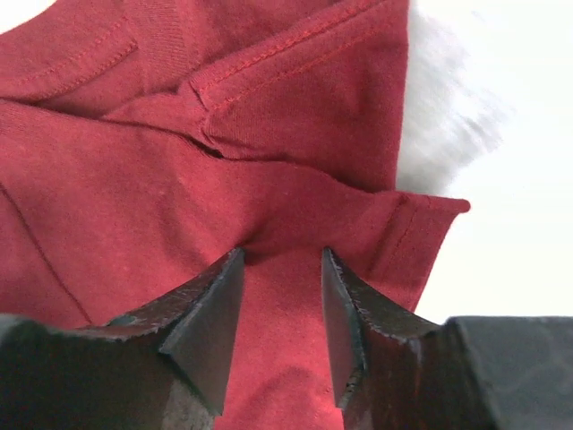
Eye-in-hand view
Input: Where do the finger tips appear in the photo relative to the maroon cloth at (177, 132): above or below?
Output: Below.
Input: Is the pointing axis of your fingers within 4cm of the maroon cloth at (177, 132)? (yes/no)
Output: No.
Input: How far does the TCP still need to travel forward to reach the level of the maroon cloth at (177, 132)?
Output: 2.6cm.
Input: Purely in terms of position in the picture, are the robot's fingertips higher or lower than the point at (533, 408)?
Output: Higher.
